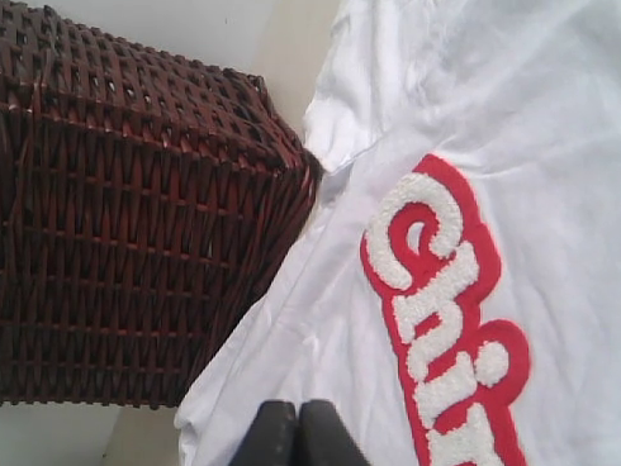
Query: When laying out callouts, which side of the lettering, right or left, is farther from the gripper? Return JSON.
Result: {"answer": "right"}
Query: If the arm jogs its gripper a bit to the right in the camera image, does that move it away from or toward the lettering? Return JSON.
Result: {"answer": "toward"}
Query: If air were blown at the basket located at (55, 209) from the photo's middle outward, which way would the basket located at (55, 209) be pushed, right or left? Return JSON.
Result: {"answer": "left"}
